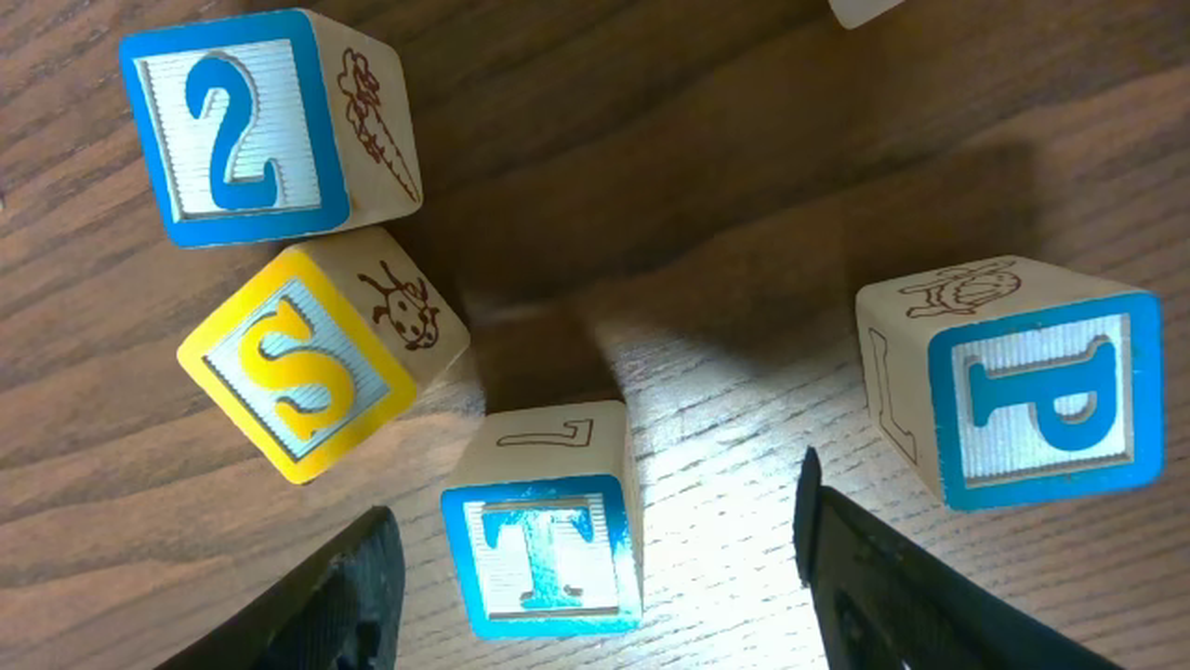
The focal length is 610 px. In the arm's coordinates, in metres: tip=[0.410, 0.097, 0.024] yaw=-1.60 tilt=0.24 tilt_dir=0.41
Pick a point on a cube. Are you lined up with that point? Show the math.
Cube: at (337, 334)
Spot straight below the gripper: (590, 543)
Gap right in the image ≈ -0.039 m
Gap up in the image ≈ 0.034 m
Image right, in the arm's axes = (cos(yaw), sin(yaw)) = (cos(-1.60), sin(-1.60)) = (-0.029, -1.000)
Image up, in the arm's axes = (-sin(yaw), cos(yaw)) = (1.000, -0.029)
Move = gap right × image right + gap up × image up = -0.039 × (-0.029, -1.000) + 0.034 × (1.000, -0.029) = (0.035, 0.038) m
Target = tip + move = (0.410, 0.097) + (0.035, 0.038) = (0.445, 0.135) m
Distance to move = √(0.035² + 0.038²) = 0.052 m
Lined up (within 0.02 m)? 0.052 ≥ 0.02, so no
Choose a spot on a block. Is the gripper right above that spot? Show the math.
Block: at (1010, 343)
Spot straight below the gripper: (590, 543)
Gap right in the image ≈ 0.060 m
Gap up in the image ≈ 0.035 m
Image right, in the arm's axes = (cos(yaw), sin(yaw)) = (cos(-1.60), sin(-1.60)) = (-0.029, -1.000)
Image up, in the arm's axes = (-sin(yaw), cos(yaw)) = (1.000, -0.029)
Move = gap right × image right + gap up × image up = 0.060 × (-0.029, -1.000) + 0.035 × (1.000, -0.029) = (0.033, -0.061) m
Target = tip + move = (0.410, 0.097) + (0.033, -0.061) = (0.443, 0.036) m
Distance to move = √(0.033² + (-0.061)²) = 0.069 m
Lined up (within 0.02 m)? 0.069 ≥ 0.02, so no
